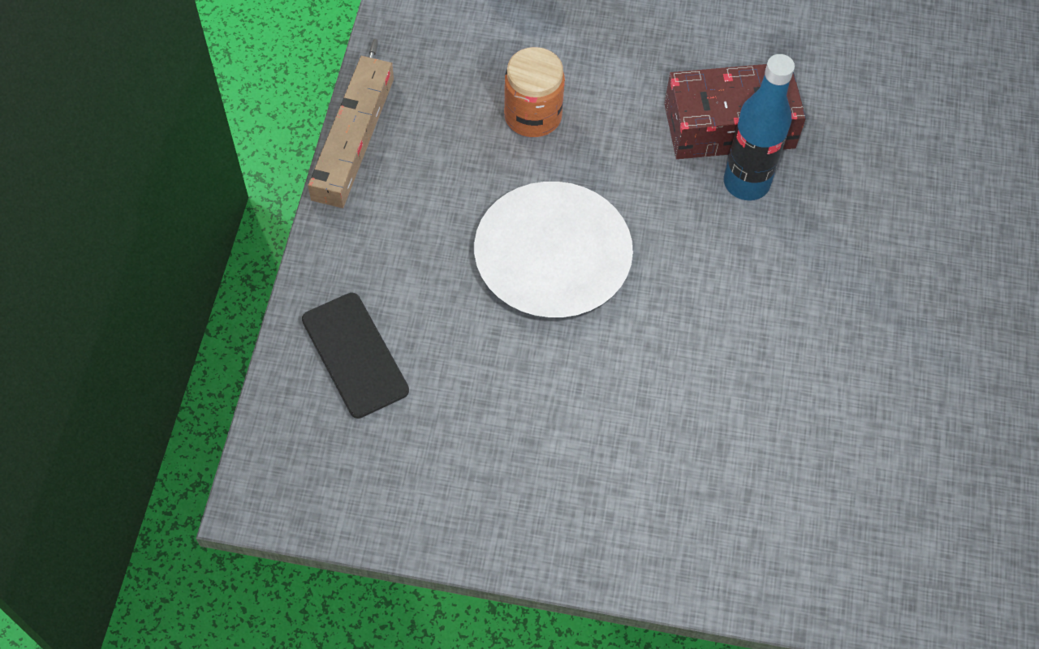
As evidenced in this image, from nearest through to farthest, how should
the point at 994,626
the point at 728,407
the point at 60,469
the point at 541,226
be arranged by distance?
1. the point at 994,626
2. the point at 728,407
3. the point at 541,226
4. the point at 60,469

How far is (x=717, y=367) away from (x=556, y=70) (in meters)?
0.415

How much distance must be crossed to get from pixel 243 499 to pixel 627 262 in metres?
0.530

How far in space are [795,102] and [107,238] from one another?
101.6cm

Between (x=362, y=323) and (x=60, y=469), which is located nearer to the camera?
(x=362, y=323)

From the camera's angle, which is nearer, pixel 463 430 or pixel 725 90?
pixel 463 430

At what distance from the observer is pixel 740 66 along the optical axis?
6.102 feet

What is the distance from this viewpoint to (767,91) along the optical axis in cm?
159.5

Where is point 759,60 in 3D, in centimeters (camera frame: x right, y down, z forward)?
(31.7, -35.0, 186.5)

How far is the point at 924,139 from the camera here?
5.938 ft

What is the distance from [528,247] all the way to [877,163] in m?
0.463

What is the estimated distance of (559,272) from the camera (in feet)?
5.585

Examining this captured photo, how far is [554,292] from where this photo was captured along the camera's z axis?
1.689m

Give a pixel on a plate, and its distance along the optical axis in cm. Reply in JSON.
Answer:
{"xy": [553, 249], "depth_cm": 171.7}

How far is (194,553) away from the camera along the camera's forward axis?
96.41 inches

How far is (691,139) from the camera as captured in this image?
1.751 metres

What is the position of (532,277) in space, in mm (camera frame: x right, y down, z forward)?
(15, -57, 1698)

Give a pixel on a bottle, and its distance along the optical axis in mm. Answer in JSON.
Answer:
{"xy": [760, 133], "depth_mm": 1638}

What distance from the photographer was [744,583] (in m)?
1.528
